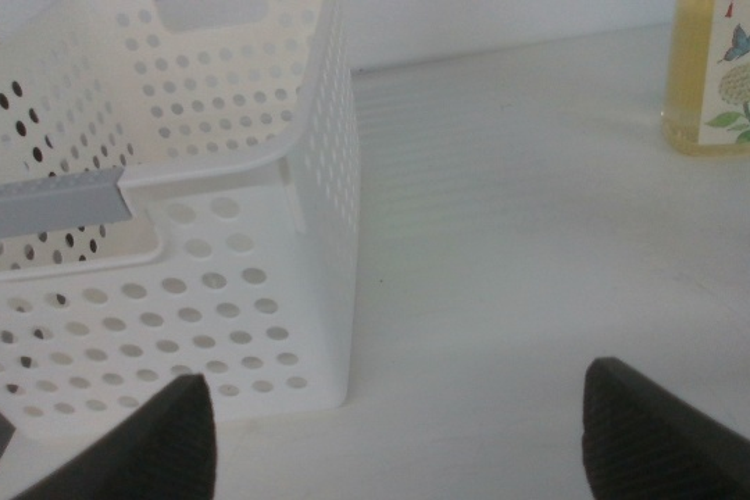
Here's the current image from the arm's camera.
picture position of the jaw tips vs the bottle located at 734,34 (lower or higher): Lower
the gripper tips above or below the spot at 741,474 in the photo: Above
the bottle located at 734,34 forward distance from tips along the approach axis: 27.0 cm
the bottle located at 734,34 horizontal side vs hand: Right
